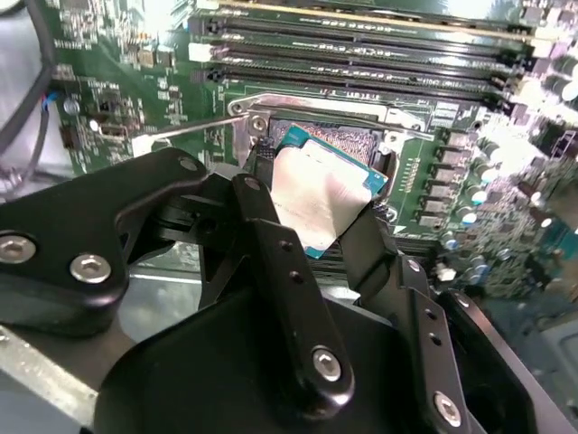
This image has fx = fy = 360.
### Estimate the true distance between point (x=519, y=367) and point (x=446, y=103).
~132 millimeters

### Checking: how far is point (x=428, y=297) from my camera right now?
~104 millimeters

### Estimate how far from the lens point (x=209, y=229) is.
~107 millimeters

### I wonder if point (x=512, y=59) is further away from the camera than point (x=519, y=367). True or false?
True

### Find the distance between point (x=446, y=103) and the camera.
~179 millimeters

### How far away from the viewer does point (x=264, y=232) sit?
~87 millimeters

